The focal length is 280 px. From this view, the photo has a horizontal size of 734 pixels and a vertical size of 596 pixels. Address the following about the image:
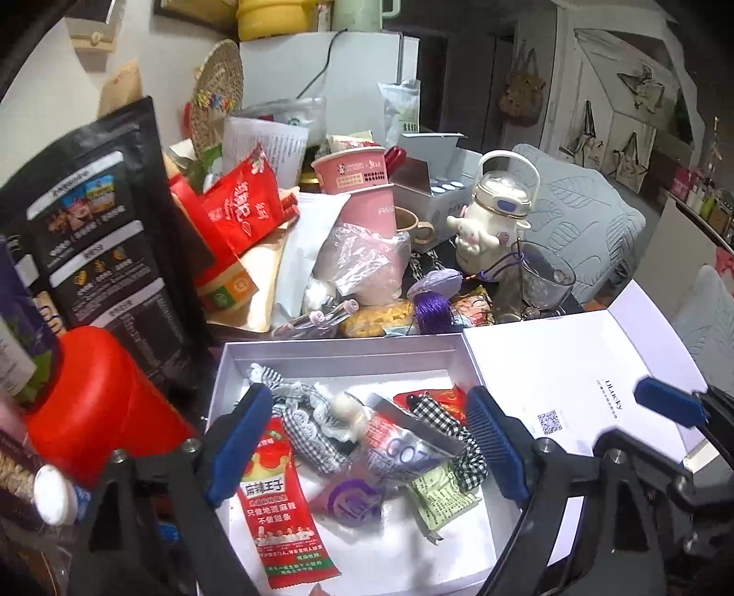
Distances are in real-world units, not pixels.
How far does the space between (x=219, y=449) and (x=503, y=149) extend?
2.575 metres

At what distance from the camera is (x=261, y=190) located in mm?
291

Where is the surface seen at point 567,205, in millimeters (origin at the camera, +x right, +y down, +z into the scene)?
(443, -229, 470)

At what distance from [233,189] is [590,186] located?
0.677 m

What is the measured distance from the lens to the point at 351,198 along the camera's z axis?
0.879 ft

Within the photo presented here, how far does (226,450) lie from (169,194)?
0.586 ft

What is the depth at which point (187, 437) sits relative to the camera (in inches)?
6.84

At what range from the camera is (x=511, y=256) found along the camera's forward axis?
0.270 m

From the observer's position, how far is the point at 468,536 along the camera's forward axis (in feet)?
0.534

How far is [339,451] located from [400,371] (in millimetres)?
113

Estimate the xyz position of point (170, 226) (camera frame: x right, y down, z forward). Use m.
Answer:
(-0.142, -0.061, 0.163)

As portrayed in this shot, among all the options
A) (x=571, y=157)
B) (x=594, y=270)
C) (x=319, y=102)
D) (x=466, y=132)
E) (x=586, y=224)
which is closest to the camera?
(x=319, y=102)

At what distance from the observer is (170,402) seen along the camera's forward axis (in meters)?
0.213

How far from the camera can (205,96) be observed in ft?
0.922

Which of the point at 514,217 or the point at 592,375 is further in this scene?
the point at 514,217

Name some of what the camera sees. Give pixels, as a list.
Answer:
- silver packet (403, 444)
- glass cup (546, 279)

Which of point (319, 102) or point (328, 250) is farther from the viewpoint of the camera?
point (319, 102)

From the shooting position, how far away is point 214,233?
187mm
